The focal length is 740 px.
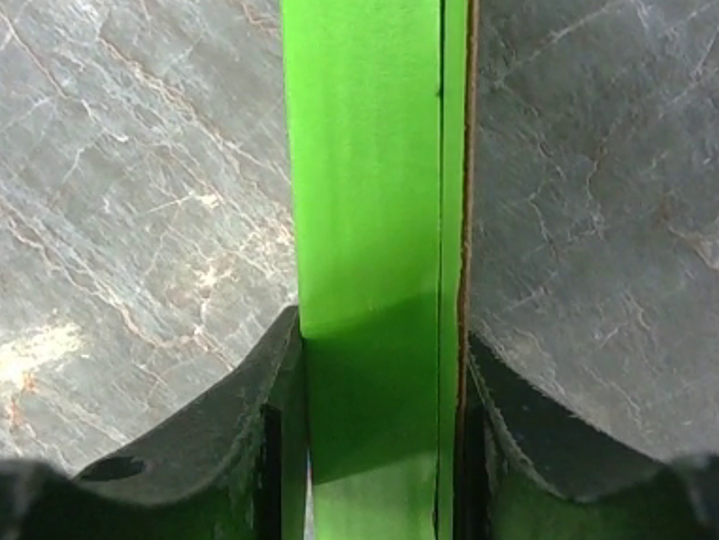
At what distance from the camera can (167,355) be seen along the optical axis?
0.22m

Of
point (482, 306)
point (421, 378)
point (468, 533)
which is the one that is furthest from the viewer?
point (482, 306)

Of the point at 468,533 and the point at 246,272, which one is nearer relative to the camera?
the point at 468,533

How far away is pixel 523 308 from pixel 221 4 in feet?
0.37

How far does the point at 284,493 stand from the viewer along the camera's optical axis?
0.299 feet

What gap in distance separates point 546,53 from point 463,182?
3.44 inches

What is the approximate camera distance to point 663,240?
18.9cm

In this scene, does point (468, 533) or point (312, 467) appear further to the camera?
point (312, 467)

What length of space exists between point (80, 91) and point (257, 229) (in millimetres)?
59

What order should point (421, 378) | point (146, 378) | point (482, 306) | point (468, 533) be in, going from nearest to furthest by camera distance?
point (468, 533)
point (421, 378)
point (482, 306)
point (146, 378)

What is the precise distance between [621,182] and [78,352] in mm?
165

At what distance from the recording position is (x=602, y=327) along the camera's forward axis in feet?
0.66

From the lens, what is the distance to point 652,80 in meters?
0.17

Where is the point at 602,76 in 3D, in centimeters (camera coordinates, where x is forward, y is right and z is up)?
(17.6, 5.9, 4.7)

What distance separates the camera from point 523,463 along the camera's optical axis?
73mm

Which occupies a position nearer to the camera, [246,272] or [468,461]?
[468,461]

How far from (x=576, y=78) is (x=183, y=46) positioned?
0.10m

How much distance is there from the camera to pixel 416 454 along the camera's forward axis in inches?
4.97

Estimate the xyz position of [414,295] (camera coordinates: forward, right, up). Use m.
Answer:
(0.115, 0.009, -0.004)

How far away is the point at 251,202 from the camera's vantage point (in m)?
0.20

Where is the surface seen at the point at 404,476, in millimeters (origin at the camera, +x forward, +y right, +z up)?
(128, 8, -35)

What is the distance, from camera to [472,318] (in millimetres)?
205

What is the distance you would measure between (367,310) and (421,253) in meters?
0.01
